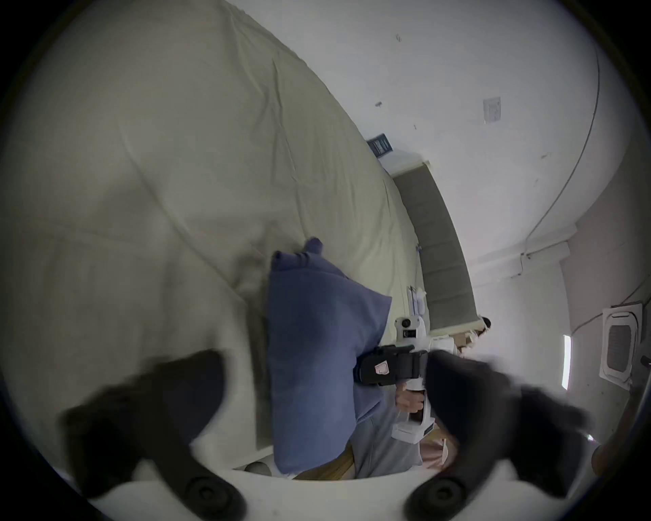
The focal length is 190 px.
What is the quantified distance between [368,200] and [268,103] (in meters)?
0.361

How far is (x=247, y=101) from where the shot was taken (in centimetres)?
17.6

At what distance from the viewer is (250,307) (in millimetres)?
138

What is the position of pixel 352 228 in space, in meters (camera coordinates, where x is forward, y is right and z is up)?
(0.344, 0.048, 0.059)

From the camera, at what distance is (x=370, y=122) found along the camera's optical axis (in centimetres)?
97.0

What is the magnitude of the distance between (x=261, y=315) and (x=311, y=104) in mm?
486

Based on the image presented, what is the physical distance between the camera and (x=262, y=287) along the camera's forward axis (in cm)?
15.2

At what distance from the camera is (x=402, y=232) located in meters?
0.898

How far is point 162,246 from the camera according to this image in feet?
0.295

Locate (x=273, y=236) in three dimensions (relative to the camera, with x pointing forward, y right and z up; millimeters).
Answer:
(175, -49, 23)

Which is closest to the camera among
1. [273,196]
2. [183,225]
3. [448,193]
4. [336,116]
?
[183,225]

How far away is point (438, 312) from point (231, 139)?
3.740 feet

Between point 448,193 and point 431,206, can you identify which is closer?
point 431,206

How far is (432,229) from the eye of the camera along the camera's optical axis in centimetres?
106.7

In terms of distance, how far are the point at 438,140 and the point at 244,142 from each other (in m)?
1.479

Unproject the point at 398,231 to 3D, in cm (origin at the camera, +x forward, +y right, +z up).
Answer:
(80.0, 31.8, 13.0)

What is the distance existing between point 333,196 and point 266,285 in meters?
0.210

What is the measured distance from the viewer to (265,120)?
0.201m

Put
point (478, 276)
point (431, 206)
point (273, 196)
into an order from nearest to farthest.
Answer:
1. point (273, 196)
2. point (431, 206)
3. point (478, 276)

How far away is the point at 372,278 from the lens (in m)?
0.373

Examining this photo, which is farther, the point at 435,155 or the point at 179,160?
the point at 435,155

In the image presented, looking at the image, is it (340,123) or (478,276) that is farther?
(478,276)

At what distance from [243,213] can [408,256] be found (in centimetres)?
85.2
